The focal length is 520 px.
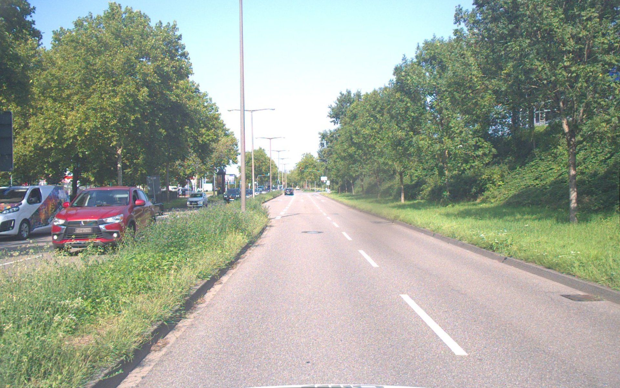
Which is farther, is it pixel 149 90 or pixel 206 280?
pixel 149 90

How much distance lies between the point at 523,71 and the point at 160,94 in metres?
30.4

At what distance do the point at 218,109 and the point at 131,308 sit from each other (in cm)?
5235

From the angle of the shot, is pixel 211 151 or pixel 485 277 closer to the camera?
pixel 485 277

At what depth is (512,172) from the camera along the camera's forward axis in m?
35.2

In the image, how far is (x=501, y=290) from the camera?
8.29 m

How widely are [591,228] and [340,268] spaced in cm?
857

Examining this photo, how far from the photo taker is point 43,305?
4881 millimetres

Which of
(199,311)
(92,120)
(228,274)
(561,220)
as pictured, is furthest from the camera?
(92,120)

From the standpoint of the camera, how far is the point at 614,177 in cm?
2206

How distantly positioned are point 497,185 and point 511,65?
19.4m

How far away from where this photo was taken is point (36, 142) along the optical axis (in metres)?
35.6

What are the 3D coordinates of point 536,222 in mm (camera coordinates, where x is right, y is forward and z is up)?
(7583, 17892, -1024)

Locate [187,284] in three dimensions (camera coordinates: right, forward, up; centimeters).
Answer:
(-164, 668, -114)

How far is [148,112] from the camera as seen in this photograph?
3901cm

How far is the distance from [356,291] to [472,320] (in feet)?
7.12

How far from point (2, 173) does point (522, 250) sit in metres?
22.8

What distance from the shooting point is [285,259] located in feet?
38.8

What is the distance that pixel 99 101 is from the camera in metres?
36.3

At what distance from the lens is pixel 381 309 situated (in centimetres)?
695

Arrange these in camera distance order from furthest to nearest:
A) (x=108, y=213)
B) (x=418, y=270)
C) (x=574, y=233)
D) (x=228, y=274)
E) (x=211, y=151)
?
(x=211, y=151), (x=574, y=233), (x=108, y=213), (x=418, y=270), (x=228, y=274)

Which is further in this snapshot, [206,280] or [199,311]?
[206,280]

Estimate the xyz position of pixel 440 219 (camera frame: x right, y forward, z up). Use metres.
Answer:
(5.15, 21.35, -1.12)
